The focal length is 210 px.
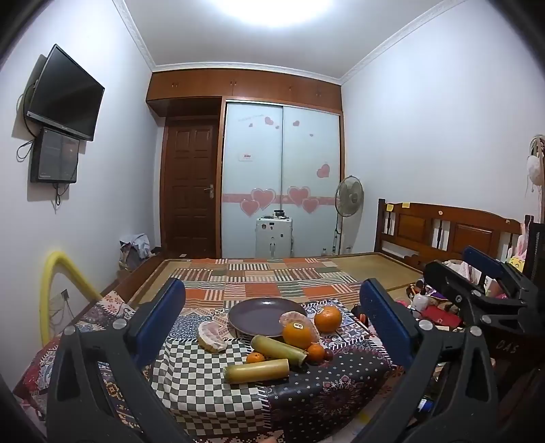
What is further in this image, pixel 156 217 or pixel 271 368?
pixel 156 217

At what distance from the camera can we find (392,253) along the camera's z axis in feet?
5.41

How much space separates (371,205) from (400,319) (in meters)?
2.17

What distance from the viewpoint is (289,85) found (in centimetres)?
228.8

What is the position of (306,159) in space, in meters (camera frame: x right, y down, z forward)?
(0.404, -0.727, 2.461)

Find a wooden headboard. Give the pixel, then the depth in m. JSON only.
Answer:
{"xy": [449, 231], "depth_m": 1.047}

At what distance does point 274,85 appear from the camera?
2252 mm

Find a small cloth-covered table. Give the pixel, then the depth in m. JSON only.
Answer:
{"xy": [211, 385], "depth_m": 0.260}

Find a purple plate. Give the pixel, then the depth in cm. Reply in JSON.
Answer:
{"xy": [259, 315], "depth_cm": 50.4}

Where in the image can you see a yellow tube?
(46, 281)

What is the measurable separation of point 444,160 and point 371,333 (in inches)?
53.24

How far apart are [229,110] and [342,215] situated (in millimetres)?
1786

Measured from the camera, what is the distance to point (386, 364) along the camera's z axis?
0.29 m

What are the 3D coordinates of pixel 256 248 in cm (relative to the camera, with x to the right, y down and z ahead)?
(-16.9, 29.7, 212.1)

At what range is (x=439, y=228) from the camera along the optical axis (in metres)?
1.14

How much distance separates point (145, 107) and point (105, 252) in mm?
1814

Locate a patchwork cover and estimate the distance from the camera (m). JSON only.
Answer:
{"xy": [272, 276], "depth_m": 1.292}

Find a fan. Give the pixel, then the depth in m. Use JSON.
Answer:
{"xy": [349, 196], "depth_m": 2.033}

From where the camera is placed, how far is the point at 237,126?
228.4cm

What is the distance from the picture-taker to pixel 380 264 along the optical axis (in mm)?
1490

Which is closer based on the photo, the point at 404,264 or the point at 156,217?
the point at 404,264

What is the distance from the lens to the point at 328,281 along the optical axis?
1199 mm

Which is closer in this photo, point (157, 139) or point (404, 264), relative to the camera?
point (404, 264)
